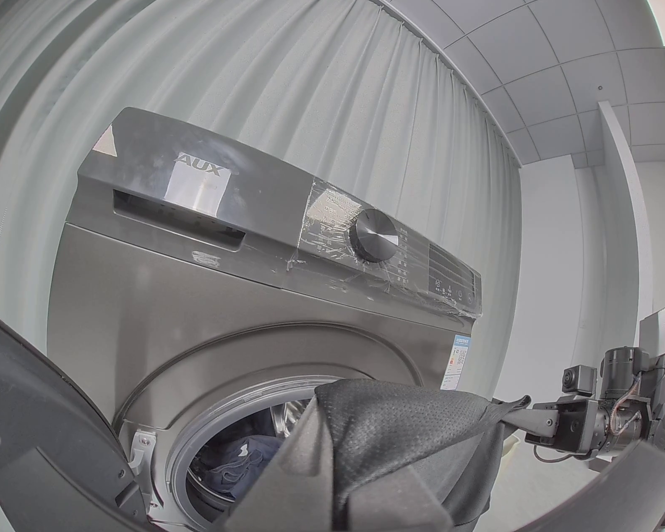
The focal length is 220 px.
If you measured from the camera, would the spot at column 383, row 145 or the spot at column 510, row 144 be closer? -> The spot at column 383, row 145
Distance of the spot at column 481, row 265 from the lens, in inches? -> 57.2 inches
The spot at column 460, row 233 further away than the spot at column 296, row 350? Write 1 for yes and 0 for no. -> 1
